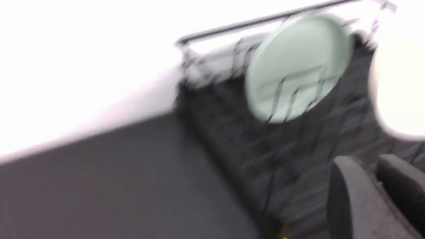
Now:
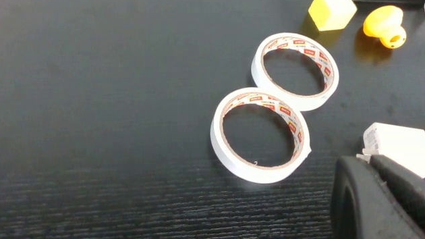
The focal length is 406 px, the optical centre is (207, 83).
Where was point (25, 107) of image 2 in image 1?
out of view
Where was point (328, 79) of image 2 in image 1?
out of view
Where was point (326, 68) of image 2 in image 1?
out of view
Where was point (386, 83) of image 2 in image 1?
out of view
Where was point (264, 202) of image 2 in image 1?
out of view
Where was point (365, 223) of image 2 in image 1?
on the gripper
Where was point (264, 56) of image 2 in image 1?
out of view
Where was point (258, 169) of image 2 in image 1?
out of view
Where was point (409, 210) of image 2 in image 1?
on the gripper
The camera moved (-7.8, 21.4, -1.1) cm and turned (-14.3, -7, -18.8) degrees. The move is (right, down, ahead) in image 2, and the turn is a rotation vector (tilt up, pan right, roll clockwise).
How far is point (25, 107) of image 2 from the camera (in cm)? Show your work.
In image 1: out of view, so can't triangulate
Estimated depth ≈ 37.2 cm
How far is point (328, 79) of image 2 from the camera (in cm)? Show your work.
In image 1: out of view, so can't triangulate
Estimated depth ≈ 45.1 cm
